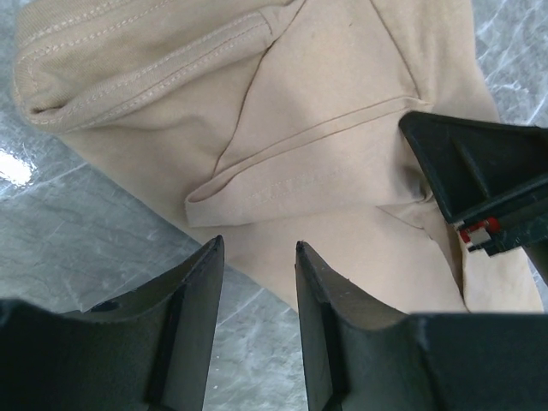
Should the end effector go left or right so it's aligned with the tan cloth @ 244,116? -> Should be left.
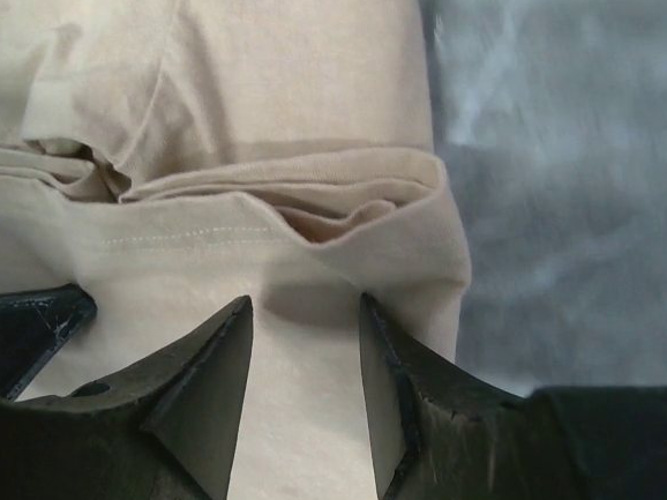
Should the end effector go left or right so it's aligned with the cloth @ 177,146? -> Should be left.
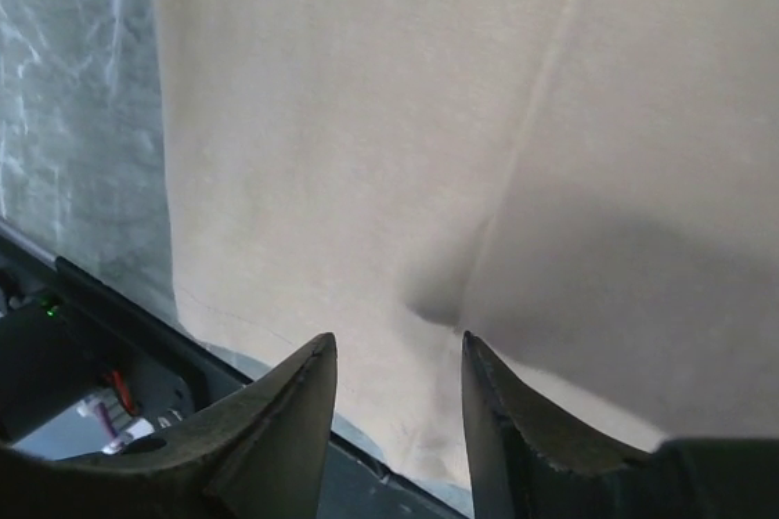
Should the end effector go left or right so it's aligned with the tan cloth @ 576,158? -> Should be right.
